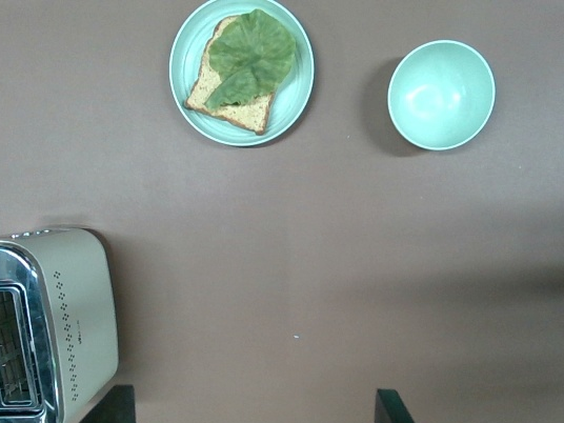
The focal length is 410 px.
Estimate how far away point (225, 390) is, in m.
0.656
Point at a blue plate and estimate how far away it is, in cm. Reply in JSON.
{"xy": [293, 95], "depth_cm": 56.9}
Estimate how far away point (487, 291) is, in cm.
61.1
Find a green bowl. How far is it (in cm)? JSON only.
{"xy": [442, 84], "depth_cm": 55.3}
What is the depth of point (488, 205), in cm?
59.0
